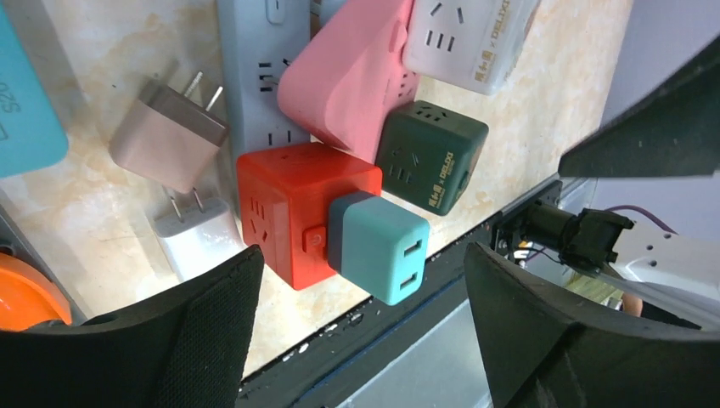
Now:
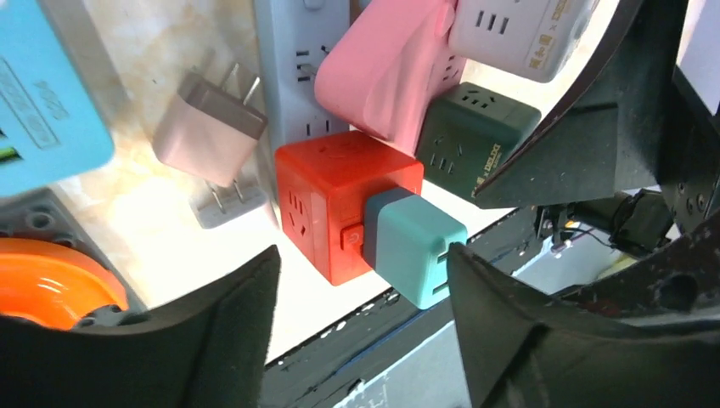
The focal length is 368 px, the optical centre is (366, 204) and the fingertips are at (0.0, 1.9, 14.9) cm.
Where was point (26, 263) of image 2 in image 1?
out of view
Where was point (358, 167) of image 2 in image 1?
[321, 170]
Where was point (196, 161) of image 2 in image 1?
[156, 165]
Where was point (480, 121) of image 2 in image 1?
[434, 132]
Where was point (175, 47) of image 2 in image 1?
[137, 54]
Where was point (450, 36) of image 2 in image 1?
[403, 53]
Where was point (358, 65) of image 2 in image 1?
[320, 72]
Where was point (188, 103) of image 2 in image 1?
[149, 106]
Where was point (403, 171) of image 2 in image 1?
[364, 174]
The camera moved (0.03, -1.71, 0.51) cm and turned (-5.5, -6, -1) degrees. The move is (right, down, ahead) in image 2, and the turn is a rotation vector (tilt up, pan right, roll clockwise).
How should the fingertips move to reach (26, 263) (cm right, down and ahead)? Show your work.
Same point in image 1: out of view, so can't triangulate
Depth ≈ 15.8 cm
Right of the camera ≈ -14.8 cm
Down from the camera ≈ 2.6 cm
Offset = (right, down, depth) - fingertips = (-14.8, 2.6, 15.8) - (0.0, 1.9, 14.9) = (-14.8, 0.7, 0.9) cm
Between the fingers? no
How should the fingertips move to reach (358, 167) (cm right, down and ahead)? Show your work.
Same point in image 1: (321, 170)
Lens distortion: small
Without the rotation = (321, 170) rotated by (5.5, 6, 1) degrees = (360, 134)
Parallax in y = 134 - 167 = -33 px
Pixels from centre = 134 - 204 = -70 px
Depth = (focal length · move down - pixels from centre · move ahead) / parallax = (368 · (-1.71) - (-70) · 0.51) / (-33) = (-629.28 - (-35.7)) / (-33) = -593.58 / (-33) = 18.0 cm
Right of the camera = (x - centre x) · depth / focal length = (358 - 366) · 18.0 / 368 = -0.4 cm
Down from the camera = (y - centre y) · depth / focal length = (167 - 204) · 18.0 / 368 = -1.8 cm
Offset = (right, down, depth) - fingertips = (-0.4, -1.8, 18.0) - (0.0, 1.9, 14.9) = (-0.4, -3.7, 3.1) cm
Between the fingers? no
